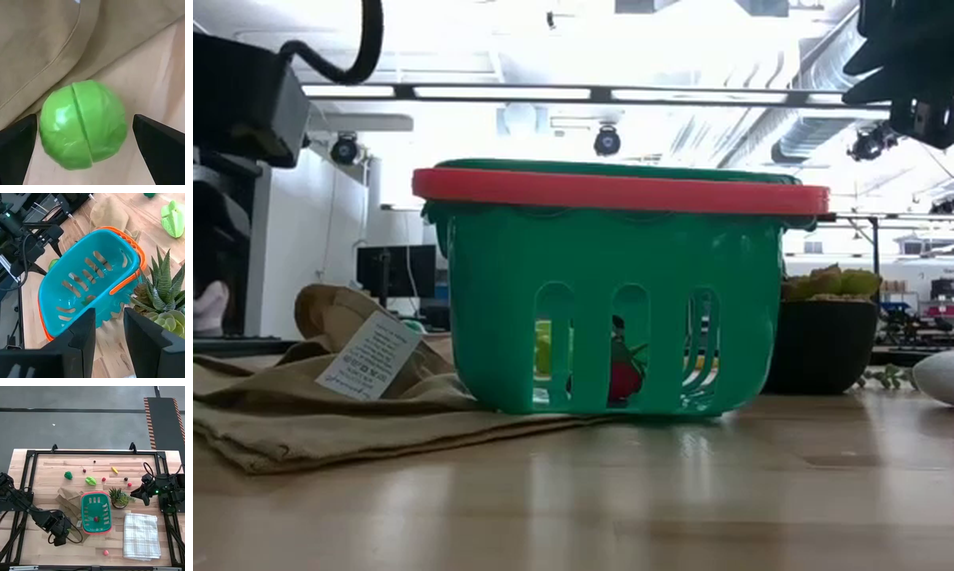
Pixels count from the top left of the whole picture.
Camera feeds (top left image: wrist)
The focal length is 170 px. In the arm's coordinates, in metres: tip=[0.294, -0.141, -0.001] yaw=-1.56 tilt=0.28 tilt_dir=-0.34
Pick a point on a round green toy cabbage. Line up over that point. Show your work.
Round green toy cabbage: at (83, 123)
Going straight down, the gripper lands at: (88, 122)
Gap right in the picture ≈ -0.007 m
Gap up in the picture ≈ 0.005 m
Picture right, in the arm's axes = (cos(yaw), sin(yaw)) = (cos(-1.56), sin(-1.56)) = (0.011, -1.000)
Picture up, in the arm's axes = (-sin(yaw), cos(yaw)) = (1.000, 0.011)
Move = gap right × picture right + gap up × picture up = -0.007 × (0.011, -1.000) + 0.005 × (1.000, 0.011) = (0.005, 0.007) m
Target = tip + move = (0.294, -0.141) + (0.005, 0.007) = (0.299, -0.134) m
Length of the move = √(0.005² + 0.007²) = 0.009 m
Lined up before the move (within 0.02 m)? 0.009 < 0.02, so yes
